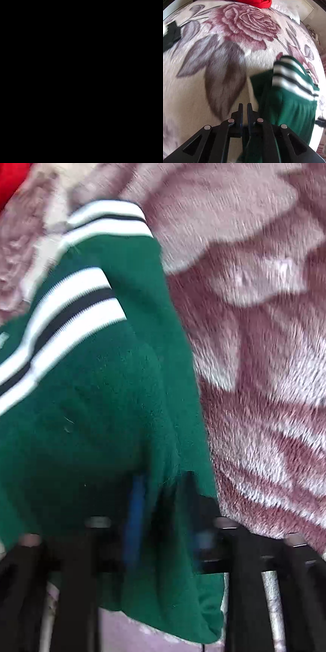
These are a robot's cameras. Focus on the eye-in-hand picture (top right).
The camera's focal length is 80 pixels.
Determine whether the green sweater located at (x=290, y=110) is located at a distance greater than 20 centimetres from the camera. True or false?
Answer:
false
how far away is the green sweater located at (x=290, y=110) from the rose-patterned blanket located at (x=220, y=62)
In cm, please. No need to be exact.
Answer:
20 centimetres
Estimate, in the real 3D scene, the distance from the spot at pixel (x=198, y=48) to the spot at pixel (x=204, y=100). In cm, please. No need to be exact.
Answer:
16 centimetres
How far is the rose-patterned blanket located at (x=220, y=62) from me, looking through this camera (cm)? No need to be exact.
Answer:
20 centimetres
